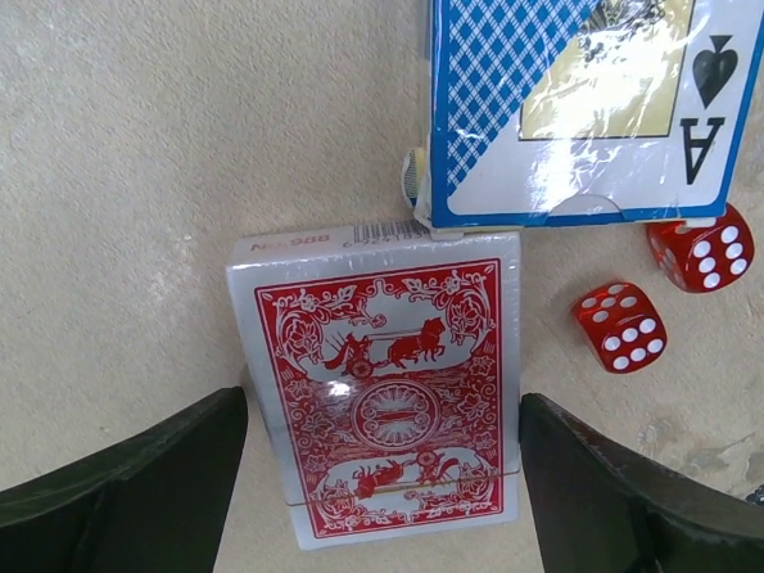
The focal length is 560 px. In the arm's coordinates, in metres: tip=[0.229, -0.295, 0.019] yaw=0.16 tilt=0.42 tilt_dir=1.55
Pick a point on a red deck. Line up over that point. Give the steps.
Red deck: at (385, 386)
Going straight down, the gripper lands at: (381, 402)
Gap right in the picture ≈ 0.002 m
Gap up in the picture ≈ 0.010 m
Picture right, in the arm's axes = (cos(yaw), sin(yaw)) = (cos(0.16), sin(0.16)) = (0.987, 0.159)
Picture up, in the arm's axes = (-sin(yaw), cos(yaw)) = (-0.159, 0.987)
Move = gap right · picture right + gap up · picture up = 0.002 · (0.987, 0.159) + 0.010 · (-0.159, 0.987) = (0.000, 0.010) m
Target = tip + move = (0.229, -0.295) + (0.000, 0.010) = (0.229, -0.285) m
Length of the move = √(0.000² + 0.010²) = 0.010 m
Lined up before moving (within 0.02 m)? 0.010 < 0.02, so yes
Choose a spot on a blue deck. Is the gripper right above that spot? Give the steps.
Blue deck: at (577, 114)
Going straight down, the gripper lands at: (381, 402)
Gap right in the picture ≈ 0.039 m
Gap up in the picture ≈ 0.074 m
Picture right, in the arm's axes = (cos(yaw), sin(yaw)) = (cos(0.16), sin(0.16)) = (0.987, 0.159)
Picture up, in the arm's axes = (-sin(yaw), cos(yaw)) = (-0.159, 0.987)
Move = gap right · picture right + gap up · picture up = 0.039 · (0.987, 0.159) + 0.074 · (-0.159, 0.987) = (0.027, 0.079) m
Target = tip + move = (0.229, -0.295) + (0.027, 0.079) = (0.256, -0.216) m
Length of the move = √(0.027² + 0.079²) = 0.083 m
Lined up (within 0.02 m)? 0.083 ≥ 0.02, so no
